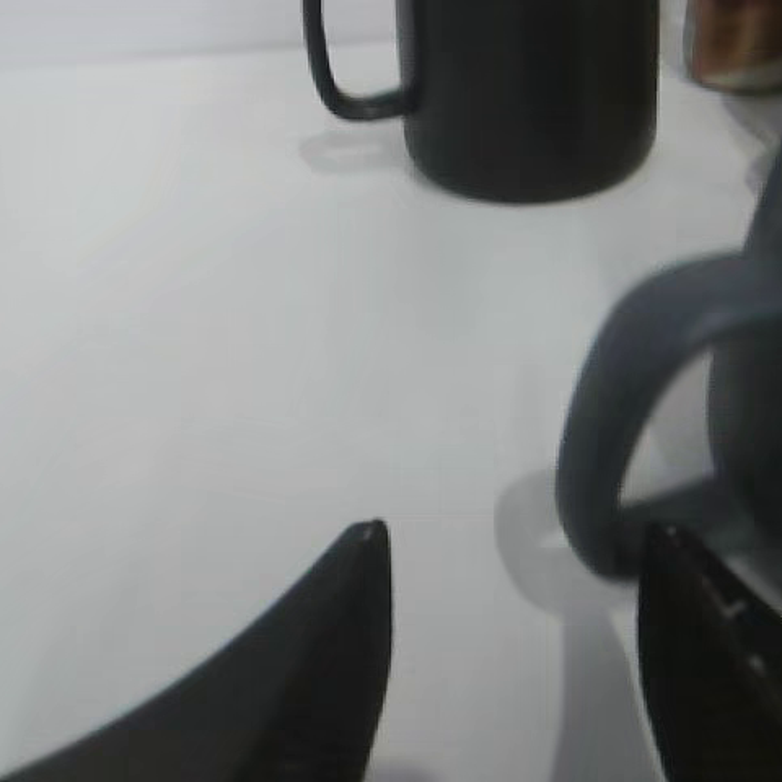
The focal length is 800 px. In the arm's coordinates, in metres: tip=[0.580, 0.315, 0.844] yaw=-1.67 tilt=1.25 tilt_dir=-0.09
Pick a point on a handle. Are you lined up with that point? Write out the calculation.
Handle: pixel (694, 305)
Going straight down, the gripper lands at: (513, 672)
Offset right in the image ≈ 0.025 m
Offset up in the image ≈ 0.015 m
Image right, in the arm's axes = (cos(yaw), sin(yaw)) = (cos(-1.67), sin(-1.67)) = (-0.099, -0.995)
Image up, in the arm's axes = (-sin(yaw), cos(yaw)) = (0.995, -0.099)
Move = offset right × image right + offset up × image up = 0.025 × (-0.099, -0.995) + 0.015 × (0.995, -0.099) = (0.012, -0.026) m
Goal = tip + move = (0.580, 0.315) + (0.012, -0.026) = (0.592, 0.289) m
Length of the move = √(0.012² + (-0.026)²) = 0.029 m
Lined up (within 0.02 m)? 0.029 ≥ 0.02, so no
